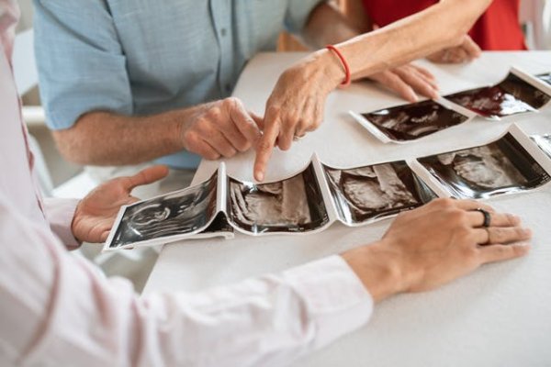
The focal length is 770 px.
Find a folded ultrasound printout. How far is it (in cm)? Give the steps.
Location: (272, 205)
Opposite edges: (112, 229), (426, 185)
Size in the image = √((426 − 112)² + (229 − 185)²) = 317 px
Real size ≈ 30.1 cm
Depth = focal length × real size / size in the image = 770 × 30.1 / 317 = 73.1 cm
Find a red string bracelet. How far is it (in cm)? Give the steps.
Location: (343, 64)
Opposite edges: (332, 45), (349, 84)
Size in the image = √((349 − 332)² + (84 − 45)²) = 43 px
Real size ≈ 4.9 cm
Depth = focal length × real size / size in the image = 770 × 4.9 / 43 = 87.7 cm
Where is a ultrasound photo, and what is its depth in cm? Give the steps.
Location: (487, 170)
Opposite edges: (421, 163), (543, 169)
Size in the image = √((543 − 421)² + (169 − 163)²) = 122 px
Real size ≈ 11.9 cm
Depth = focal length × real size / size in the image = 770 × 11.9 / 122 = 75.1 cm
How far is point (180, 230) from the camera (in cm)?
70.4
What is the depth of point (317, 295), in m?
0.594
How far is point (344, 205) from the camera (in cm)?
71.7
